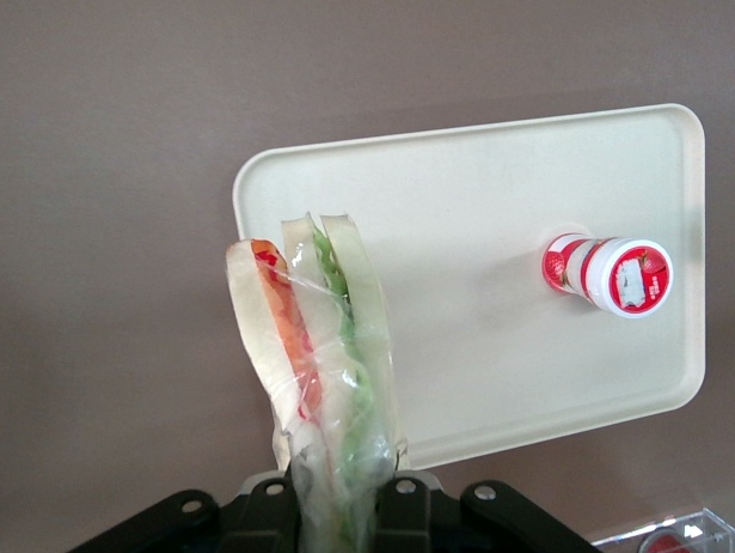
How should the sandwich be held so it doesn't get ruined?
Grip it gently so the soft bread and filling don't get squashed.
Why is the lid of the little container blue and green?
It's actually red and white.
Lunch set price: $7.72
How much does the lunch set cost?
$7.72
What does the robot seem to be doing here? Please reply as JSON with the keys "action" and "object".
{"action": "moving with the gripper", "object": "wrapped sandwich"}
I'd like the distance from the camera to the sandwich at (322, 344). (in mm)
152
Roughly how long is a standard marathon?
About 42 kilometres
